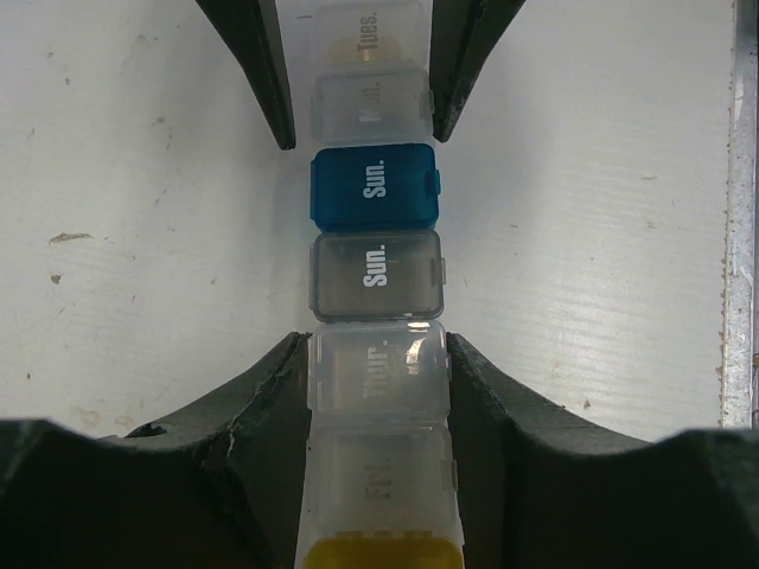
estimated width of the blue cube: 27 mm
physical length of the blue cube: 40 mm
